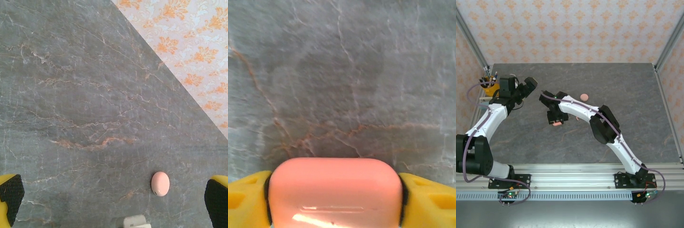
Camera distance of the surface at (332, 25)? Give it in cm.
7.4

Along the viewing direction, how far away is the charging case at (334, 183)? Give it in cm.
7.3

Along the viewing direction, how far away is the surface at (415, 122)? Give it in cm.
8.6

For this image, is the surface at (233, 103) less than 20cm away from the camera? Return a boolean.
True

